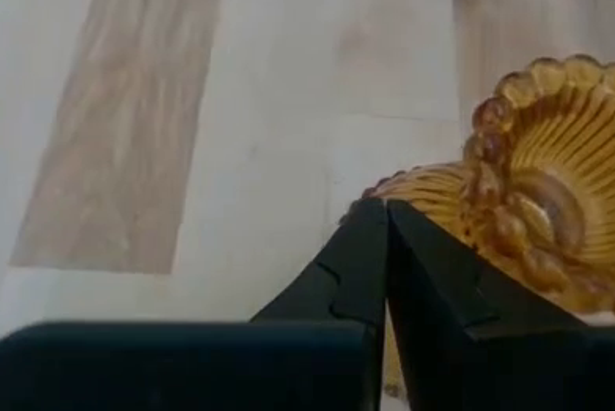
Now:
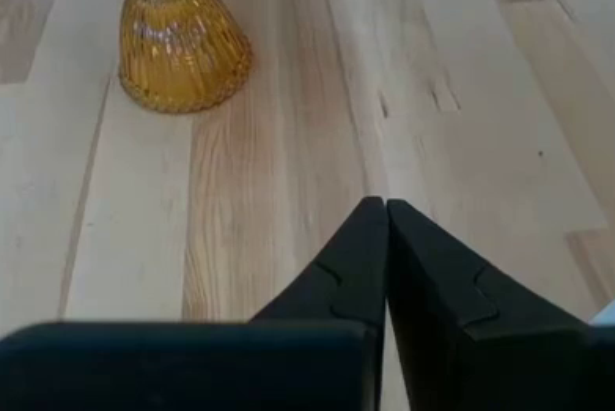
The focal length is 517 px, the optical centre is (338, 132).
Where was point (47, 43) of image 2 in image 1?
[207, 179]
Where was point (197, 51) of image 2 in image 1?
hidden
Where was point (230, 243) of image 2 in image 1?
out of view
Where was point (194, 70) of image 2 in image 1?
hidden
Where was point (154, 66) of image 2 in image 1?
hidden
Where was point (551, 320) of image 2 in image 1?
on the gripper
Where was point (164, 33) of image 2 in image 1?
hidden
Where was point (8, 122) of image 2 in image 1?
hidden
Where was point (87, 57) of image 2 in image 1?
[281, 230]
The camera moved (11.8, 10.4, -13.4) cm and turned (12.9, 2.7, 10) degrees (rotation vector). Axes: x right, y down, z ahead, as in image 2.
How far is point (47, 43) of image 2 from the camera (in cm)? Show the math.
Match in image 1: (207, 179)
Lens distortion: small
With the camera's turn undone = (207, 179) rotated by (-12.9, -2.7, -10) degrees = (195, 328)
Parallax in y = 328 - 43 = 285 px
Pixels from centre = 328 - 132 = 196 px
Depth = (focal length * move down - pixels from centre * move ahead) / parallax = (517 * 10.4 - 196 * (-13.4)) / 285 = (5376.8 - (-2626.4)) / 285 = 8003.2 / 285 = 28.1 cm
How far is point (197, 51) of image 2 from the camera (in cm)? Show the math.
Match in image 1: hidden, so can't triangulate
Depth ≈ 24.1 cm
